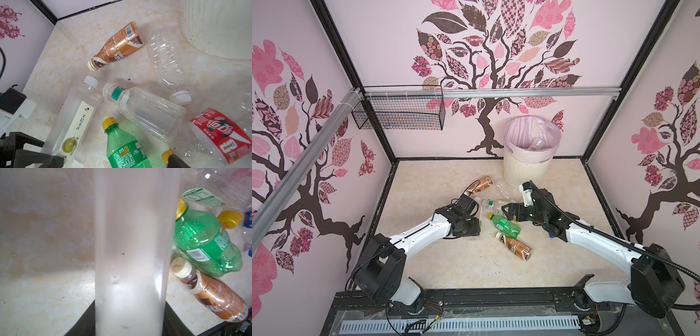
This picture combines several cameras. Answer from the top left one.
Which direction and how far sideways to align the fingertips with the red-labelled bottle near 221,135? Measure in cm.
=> right 12.7 centimetres
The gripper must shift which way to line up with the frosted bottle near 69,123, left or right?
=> left
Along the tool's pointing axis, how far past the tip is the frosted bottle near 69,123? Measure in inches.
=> 4.2 inches
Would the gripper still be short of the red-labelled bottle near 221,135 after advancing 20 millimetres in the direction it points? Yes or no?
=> yes
